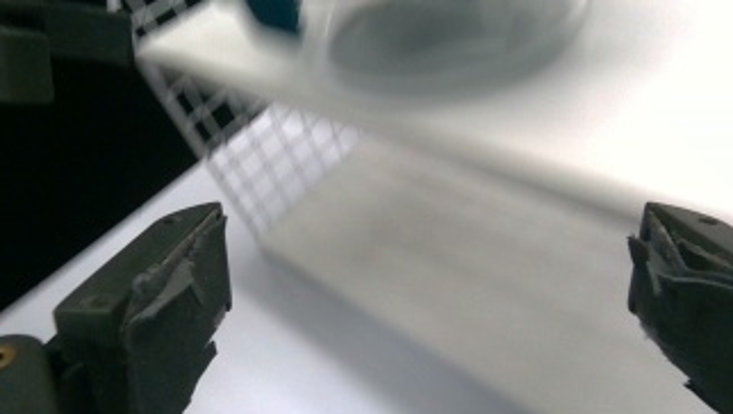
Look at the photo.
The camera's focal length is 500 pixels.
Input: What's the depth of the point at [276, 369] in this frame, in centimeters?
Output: 36.0 cm
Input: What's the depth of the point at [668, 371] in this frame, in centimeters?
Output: 27.0 cm
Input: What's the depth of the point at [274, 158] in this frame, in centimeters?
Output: 52.3 cm
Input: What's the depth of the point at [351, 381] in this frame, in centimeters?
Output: 33.7 cm
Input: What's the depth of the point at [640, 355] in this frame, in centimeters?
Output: 28.0 cm
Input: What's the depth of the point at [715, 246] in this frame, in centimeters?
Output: 7.4 cm
